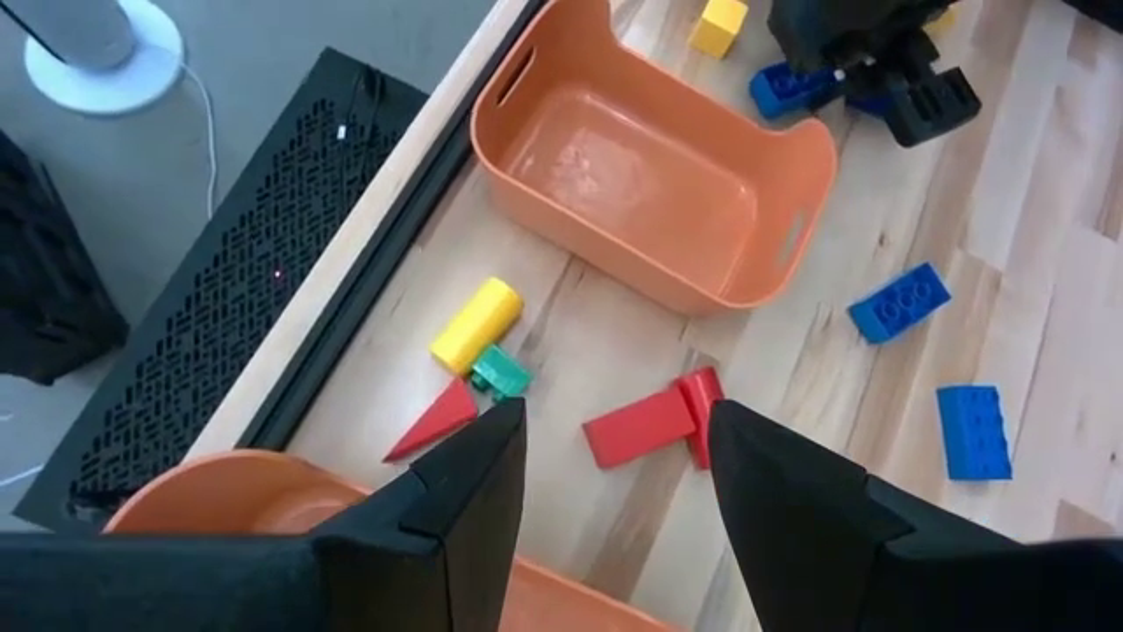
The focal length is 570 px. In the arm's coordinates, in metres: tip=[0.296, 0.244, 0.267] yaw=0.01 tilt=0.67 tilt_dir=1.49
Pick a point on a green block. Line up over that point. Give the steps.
Green block: at (500, 376)
Where the gripper would land: (555, 481)
Offset right in the image ≈ -0.034 m
Offset up in the image ≈ 0.058 m
Image right, in the arm's axes = (cos(yaw), sin(yaw)) = (cos(0.01), sin(0.01)) = (1.000, 0.010)
Image up, in the arm's axes = (-sin(yaw), cos(yaw)) = (-0.010, 1.000)
Move = offset right * image right + offset up * image up = -0.034 * (1.000, 0.010) + 0.058 * (-0.010, 1.000) = (-0.035, 0.058) m
Goal = tip + move = (0.296, 0.244) + (-0.035, 0.058) = (0.261, 0.302) m
Length of the move = sqrt((-0.035)^2 + 0.058^2) = 0.068 m
Already lined up (within 0.02 m)? 0.068 >= 0.02, so no
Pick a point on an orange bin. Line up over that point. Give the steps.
Orange bin: at (672, 192)
Where the gripper would land: (555, 481)
Offset right in the image ≈ 0.084 m
Offset up in the image ≈ 0.202 m
Image right, in the arm's axes = (cos(yaw), sin(yaw)) = (cos(0.01), sin(0.01)) = (1.000, 0.010)
Image up, in the arm's axes = (-sin(yaw), cos(yaw)) = (-0.010, 1.000)
Move = offset right * image right + offset up * image up = 0.084 * (1.000, 0.010) + 0.202 * (-0.010, 1.000) = (0.082, 0.203) m
Goal = tip + move = (0.296, 0.244) + (0.082, 0.203) = (0.378, 0.447) m
Length of the move = sqrt(0.082^2 + 0.203^2) = 0.219 m
Already lined up (within 0.02 m)? 0.219 >= 0.02, so no
